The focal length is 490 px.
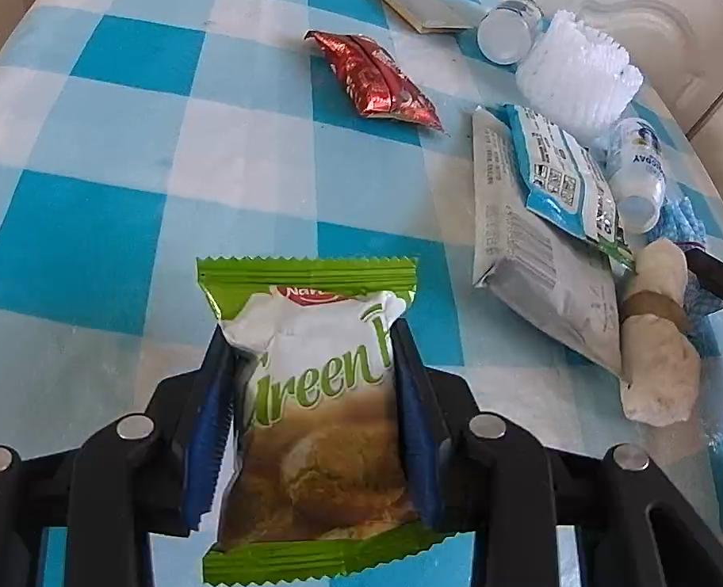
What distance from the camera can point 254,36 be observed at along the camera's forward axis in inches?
8.80

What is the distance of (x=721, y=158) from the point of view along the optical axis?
0.569 metres

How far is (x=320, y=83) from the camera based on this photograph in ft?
0.733

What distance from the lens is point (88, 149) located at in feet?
0.507

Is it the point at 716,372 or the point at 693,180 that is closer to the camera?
the point at 716,372

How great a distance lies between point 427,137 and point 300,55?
80 millimetres

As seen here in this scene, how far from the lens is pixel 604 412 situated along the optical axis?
0.196 meters

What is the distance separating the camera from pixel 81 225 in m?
0.141

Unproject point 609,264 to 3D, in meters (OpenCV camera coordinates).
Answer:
(0.126, -0.010, 0.224)

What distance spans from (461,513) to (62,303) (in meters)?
0.124

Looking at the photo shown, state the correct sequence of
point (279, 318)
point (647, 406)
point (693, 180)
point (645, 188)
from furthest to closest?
point (693, 180) → point (645, 188) → point (647, 406) → point (279, 318)

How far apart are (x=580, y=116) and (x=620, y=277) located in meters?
0.123

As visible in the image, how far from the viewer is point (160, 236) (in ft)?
0.499

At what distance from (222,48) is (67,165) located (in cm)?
10.5

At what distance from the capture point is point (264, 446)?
9.4cm

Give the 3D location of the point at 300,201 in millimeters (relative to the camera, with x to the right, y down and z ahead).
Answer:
(-23, -35, 183)

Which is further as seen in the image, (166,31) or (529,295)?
(166,31)

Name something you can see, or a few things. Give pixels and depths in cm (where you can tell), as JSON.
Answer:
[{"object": "silver pouch", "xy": [534, 266], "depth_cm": 17.9}, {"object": "white foam net", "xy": [578, 68]}, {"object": "red sachet", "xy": [372, 80], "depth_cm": 21.0}, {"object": "green snack packet", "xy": [312, 409], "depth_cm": 9.8}, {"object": "checked counter", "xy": [98, 139], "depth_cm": 15.8}]
